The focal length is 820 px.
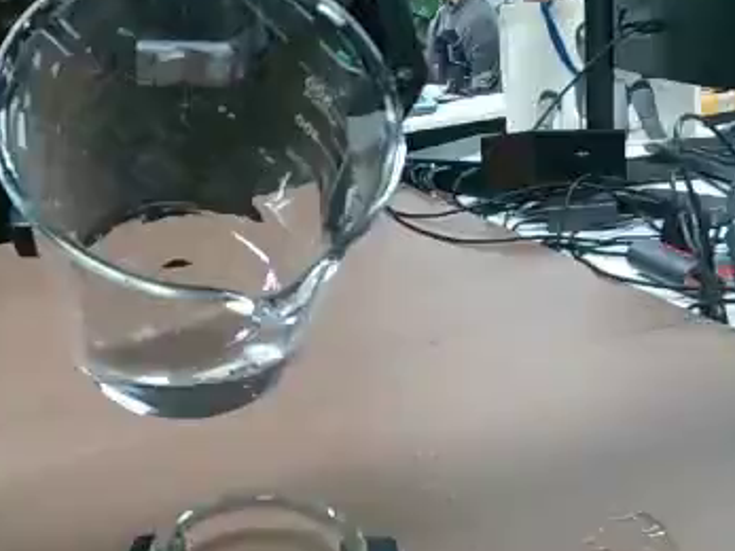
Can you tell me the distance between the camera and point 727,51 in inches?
40.49

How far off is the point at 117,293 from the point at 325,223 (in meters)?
0.059

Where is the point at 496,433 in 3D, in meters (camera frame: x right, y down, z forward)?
(0.085, 0.104, 0.546)

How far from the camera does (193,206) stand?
223 mm

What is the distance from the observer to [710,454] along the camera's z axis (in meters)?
0.496

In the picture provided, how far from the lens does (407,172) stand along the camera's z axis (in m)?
1.361

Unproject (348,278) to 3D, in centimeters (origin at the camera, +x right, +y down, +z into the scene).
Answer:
(-2.2, 0.4, 91.8)

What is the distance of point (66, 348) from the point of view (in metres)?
0.793

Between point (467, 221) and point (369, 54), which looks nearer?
point (369, 54)

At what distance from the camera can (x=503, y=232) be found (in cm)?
103.1

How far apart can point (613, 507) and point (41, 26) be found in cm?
38.3

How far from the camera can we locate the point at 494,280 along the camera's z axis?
2.802 ft

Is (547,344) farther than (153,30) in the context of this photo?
Yes

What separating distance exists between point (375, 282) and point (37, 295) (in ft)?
1.418

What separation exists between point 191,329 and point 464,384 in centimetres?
45.0

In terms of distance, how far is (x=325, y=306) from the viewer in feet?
2.724

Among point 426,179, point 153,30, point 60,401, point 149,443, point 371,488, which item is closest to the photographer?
point 153,30

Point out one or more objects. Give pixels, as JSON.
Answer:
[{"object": "beaker", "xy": [195, 185]}]
